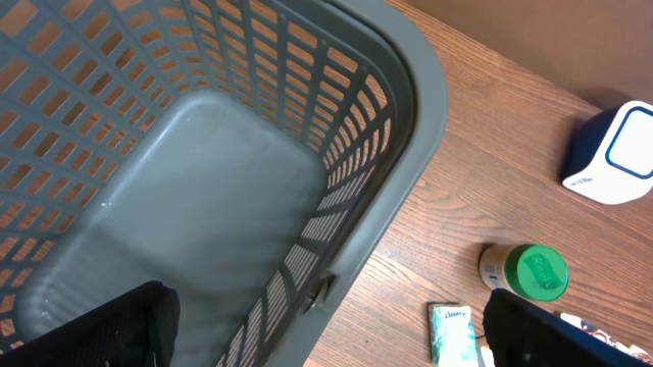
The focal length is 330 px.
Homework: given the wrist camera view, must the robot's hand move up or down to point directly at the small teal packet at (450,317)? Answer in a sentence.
To aim directly at the small teal packet at (450,317), the end effector must shift, in its own camera frame, down.
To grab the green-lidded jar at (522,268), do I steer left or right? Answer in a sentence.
To center on the green-lidded jar at (522,268), the arm must translate right.
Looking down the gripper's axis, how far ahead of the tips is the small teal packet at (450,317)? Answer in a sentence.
To be level with the small teal packet at (450,317), the gripper must still advance 23.2 cm.
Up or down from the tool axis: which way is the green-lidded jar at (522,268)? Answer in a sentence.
To aim directly at the green-lidded jar at (522,268), the end effector must shift, in its own frame, down.
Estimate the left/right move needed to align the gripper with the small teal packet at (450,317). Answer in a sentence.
Relative to the jaws, the side-to-side position of the small teal packet at (450,317) is 15.7 cm to the right.
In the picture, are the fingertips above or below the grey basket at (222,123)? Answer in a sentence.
The fingertips appear below the grey basket at (222,123) in the picture.
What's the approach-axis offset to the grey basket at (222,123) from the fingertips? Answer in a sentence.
The forward offset of the grey basket at (222,123) from the gripper's fingertips along the gripper's pointing direction is 35.6 cm.
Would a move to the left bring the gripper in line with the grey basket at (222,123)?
Yes
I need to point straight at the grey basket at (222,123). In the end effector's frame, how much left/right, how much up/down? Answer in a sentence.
In the gripper's own frame, pointing the fingers straight at the grey basket at (222,123) calls for a shift of 13.8 cm to the left and 4.8 cm down.
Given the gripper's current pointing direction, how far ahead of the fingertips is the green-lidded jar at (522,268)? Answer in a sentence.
Measured along the approach axis, the fingertips are short of the green-lidded jar at (522,268) by 23.0 cm.
